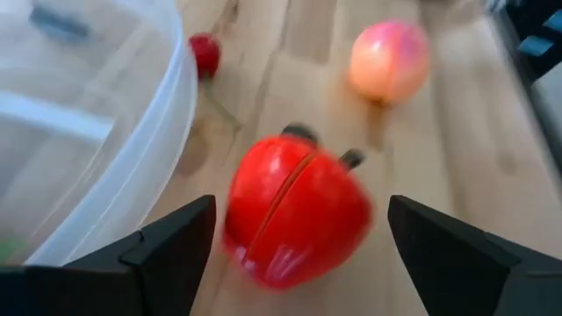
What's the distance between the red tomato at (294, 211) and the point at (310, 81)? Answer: 13.1 cm
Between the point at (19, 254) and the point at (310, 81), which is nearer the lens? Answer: the point at (19, 254)
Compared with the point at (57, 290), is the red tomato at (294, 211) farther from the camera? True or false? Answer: true
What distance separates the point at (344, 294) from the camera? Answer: 12.8 cm
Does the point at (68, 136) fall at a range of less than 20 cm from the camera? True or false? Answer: true
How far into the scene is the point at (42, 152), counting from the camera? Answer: 12.8 cm
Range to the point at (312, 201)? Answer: 8.5 cm
